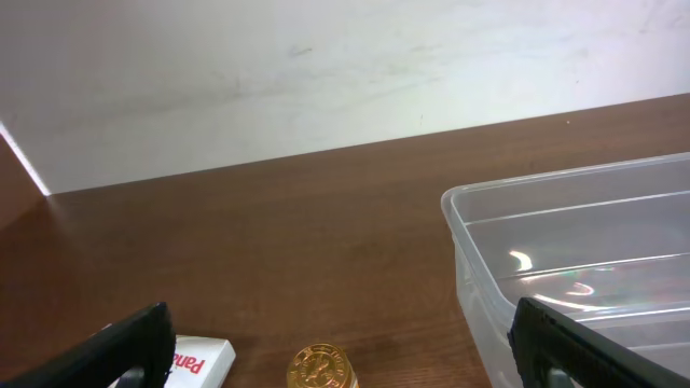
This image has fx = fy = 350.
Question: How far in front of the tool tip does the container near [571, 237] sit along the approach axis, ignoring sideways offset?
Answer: Something like 0.181 meters.

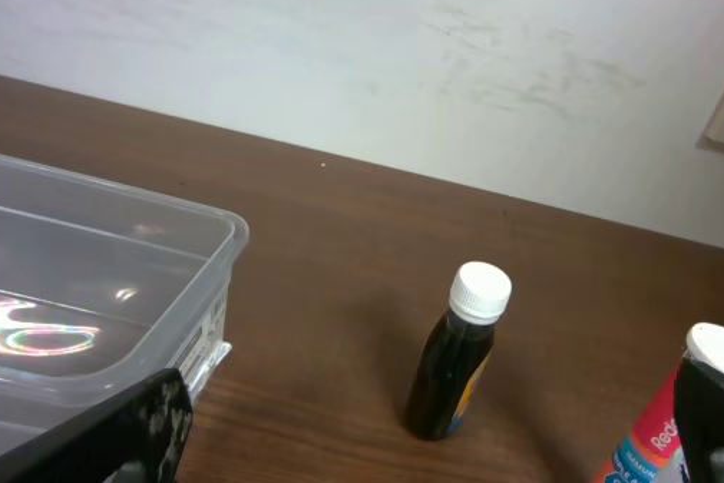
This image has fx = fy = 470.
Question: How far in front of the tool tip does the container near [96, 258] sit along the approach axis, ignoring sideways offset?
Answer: Something like 0.183 meters.

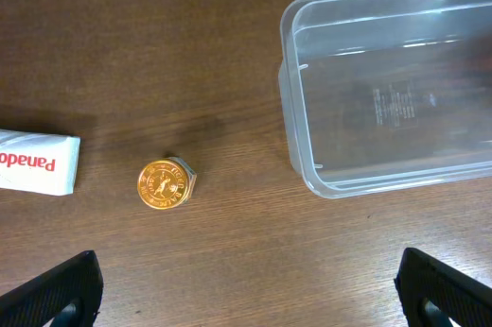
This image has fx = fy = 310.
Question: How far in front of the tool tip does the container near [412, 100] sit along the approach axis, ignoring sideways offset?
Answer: Something like 0.227 meters.

